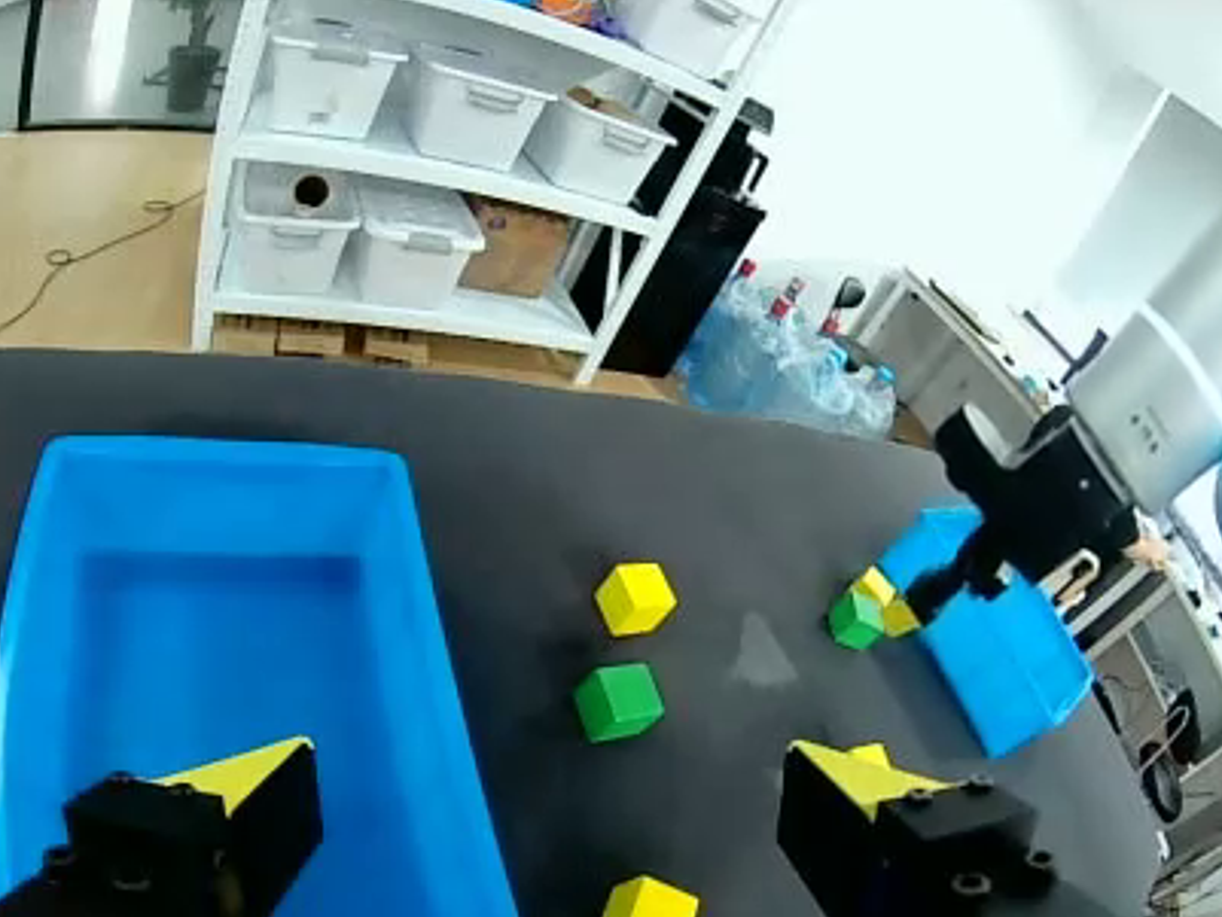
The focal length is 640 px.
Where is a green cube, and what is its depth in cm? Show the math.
Position in the image: (617, 699)
Edge pixels: (581, 712), (657, 689)
Span in pixels = sqrt((657 - 581)^2 + (712 - 689)^2) = 79 px
Actual span ≈ 4.0 cm
Depth = focal length * actual span / span in pixels = 640 * 4.0 / 79 = 32.4 cm
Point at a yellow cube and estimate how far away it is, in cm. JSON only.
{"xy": [650, 915], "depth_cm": 23.1}
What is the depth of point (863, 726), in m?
0.40
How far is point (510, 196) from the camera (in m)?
1.38
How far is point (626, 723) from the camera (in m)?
0.30
